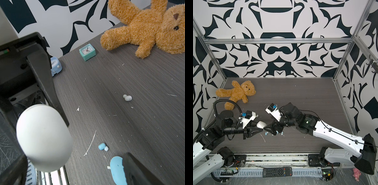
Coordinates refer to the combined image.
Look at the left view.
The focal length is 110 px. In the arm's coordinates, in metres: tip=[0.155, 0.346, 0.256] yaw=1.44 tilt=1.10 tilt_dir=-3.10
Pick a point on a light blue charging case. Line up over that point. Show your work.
Light blue charging case: pixel (117, 173)
Spot straight below the gripper: (105, 170)
Error right in the picture ≈ 0.029 m
Error up in the picture ≈ -0.006 m
Picture right, in the arm's axes = (cos(yaw), sin(yaw)) = (cos(1.44), sin(1.44)) = (0.130, 0.991)
Picture up, in the arm's axes = (-sin(yaw), cos(yaw)) = (-0.991, 0.130)
Move = error right × picture right + error up × picture up = 0.029 × (0.130, 0.991) + (-0.006) × (-0.991, 0.130) = (0.010, 0.028) m
Goal = tip + move = (0.155, 0.346) + (0.010, 0.028) = (0.165, 0.374) m
Length of the move = √(0.010² + 0.028²) = 0.030 m
Lined up already (within 0.02 m)? 0.030 ≥ 0.02, so no
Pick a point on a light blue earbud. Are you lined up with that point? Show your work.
Light blue earbud: pixel (102, 147)
Spot straight below the gripper: (105, 170)
Error right in the picture ≈ 0.000 m
Error up in the picture ≈ 0.050 m
Picture right, in the arm's axes = (cos(yaw), sin(yaw)) = (cos(1.44), sin(1.44)) = (0.130, 0.991)
Picture up, in the arm's axes = (-sin(yaw), cos(yaw)) = (-0.991, 0.130)
Move = error right × picture right + error up × picture up = 0.000 × (0.130, 0.991) + 0.050 × (-0.991, 0.130) = (-0.050, 0.007) m
Goal = tip + move = (0.155, 0.346) + (-0.050, 0.007) = (0.105, 0.353) m
Length of the move = √((-0.050)² + 0.007²) = 0.050 m
Lined up (within 0.02 m)? 0.050 ≥ 0.02, so no
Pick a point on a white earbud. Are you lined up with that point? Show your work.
White earbud: pixel (127, 97)
Spot straight below the gripper: (105, 170)
Error right in the picture ≈ 0.101 m
Error up in the picture ≈ 0.182 m
Picture right, in the arm's axes = (cos(yaw), sin(yaw)) = (cos(1.44), sin(1.44)) = (0.130, 0.991)
Picture up, in the arm's axes = (-sin(yaw), cos(yaw)) = (-0.991, 0.130)
Move = error right × picture right + error up × picture up = 0.101 × (0.130, 0.991) + 0.182 × (-0.991, 0.130) = (-0.167, 0.124) m
Goal = tip + move = (0.155, 0.346) + (-0.167, 0.124) = (-0.012, 0.470) m
Length of the move = √((-0.167)² + 0.124²) = 0.208 m
Lined up (within 0.02 m)? 0.208 ≥ 0.02, so no
